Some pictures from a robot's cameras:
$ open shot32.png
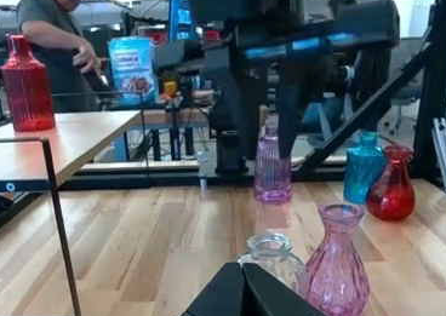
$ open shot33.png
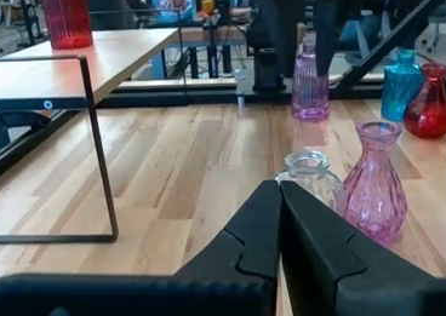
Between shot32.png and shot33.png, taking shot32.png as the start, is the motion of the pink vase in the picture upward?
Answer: Yes.
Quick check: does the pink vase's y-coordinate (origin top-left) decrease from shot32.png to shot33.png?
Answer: Yes.
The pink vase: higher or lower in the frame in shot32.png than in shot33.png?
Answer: Lower.
